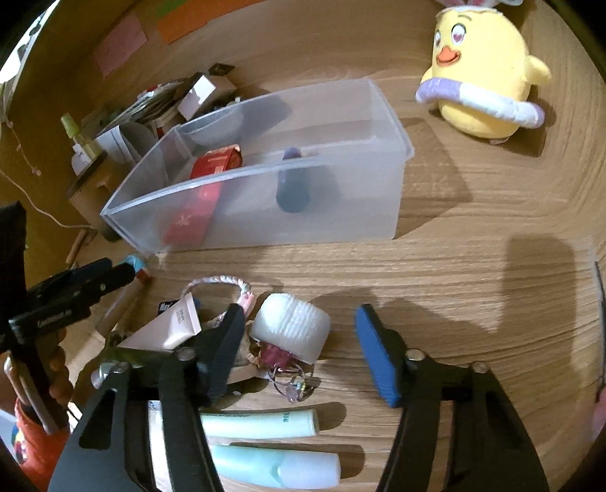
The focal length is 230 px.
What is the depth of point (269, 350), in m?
0.11
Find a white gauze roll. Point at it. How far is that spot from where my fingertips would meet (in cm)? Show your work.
Where the fingertips would meet: pixel (300, 315), depth ≈ 12.9 cm
White gauze roll: pixel (289, 323), depth ≈ 10.4 cm
Ahead = object depth − fingertip depth = 10.4 − 12.9 = -2.5 cm
Right of the fingertips ≈ -0.5 cm
Down from the fingertips ≈ -0.3 cm
Distance = √(ahead² + right² + down²) = √((-2.5)² + (-0.5)² + (-0.3)²) = 2.6 cm
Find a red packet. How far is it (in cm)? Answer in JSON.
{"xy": [192, 221], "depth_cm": 16.7}
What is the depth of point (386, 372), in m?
0.07
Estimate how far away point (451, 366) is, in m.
0.07
